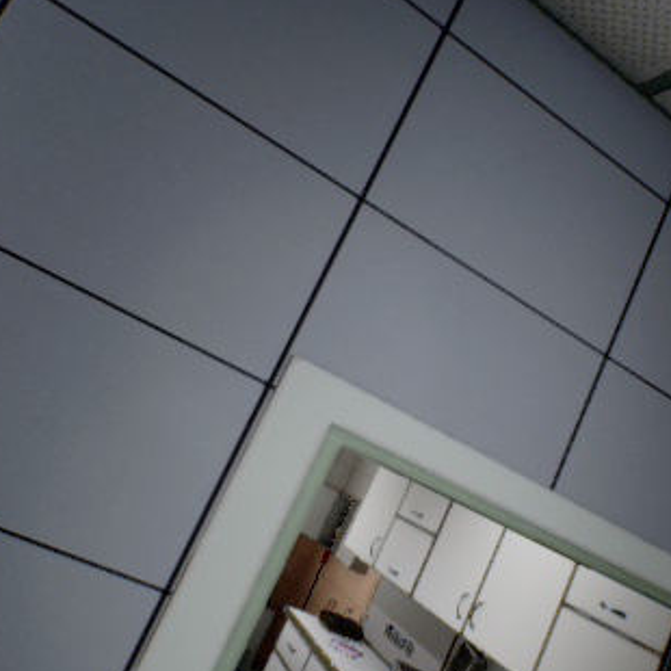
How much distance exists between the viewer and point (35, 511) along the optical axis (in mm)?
1397

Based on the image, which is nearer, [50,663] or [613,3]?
[50,663]

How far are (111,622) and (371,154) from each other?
3.87ft

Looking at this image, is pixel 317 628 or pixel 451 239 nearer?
pixel 451 239

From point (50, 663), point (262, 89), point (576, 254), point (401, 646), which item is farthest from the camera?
point (401, 646)

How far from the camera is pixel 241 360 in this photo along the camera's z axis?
1.54m

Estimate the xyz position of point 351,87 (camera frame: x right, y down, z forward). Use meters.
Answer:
(0.04, -0.58, 1.64)

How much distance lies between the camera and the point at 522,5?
1.81 m

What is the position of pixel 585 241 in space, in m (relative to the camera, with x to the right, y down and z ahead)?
(0.68, -0.25, 1.86)

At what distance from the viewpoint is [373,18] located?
1664 millimetres

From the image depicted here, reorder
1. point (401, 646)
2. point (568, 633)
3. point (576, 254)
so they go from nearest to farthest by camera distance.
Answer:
point (576, 254) → point (568, 633) → point (401, 646)

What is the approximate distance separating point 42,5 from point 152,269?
557 millimetres

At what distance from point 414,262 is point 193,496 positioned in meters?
0.75

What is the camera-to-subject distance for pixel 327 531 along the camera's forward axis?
254 inches

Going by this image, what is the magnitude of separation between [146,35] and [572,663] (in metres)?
2.82

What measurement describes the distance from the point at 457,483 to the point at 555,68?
3.68 ft

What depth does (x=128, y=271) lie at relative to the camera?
57.8 inches

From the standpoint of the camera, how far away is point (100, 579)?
4.70 feet

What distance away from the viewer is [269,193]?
157 cm

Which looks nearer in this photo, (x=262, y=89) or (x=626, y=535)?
(x=262, y=89)

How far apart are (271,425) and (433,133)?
82 cm

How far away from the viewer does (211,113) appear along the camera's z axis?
1.53 meters

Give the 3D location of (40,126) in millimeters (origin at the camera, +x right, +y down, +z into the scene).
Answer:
(-584, -413, 1419)
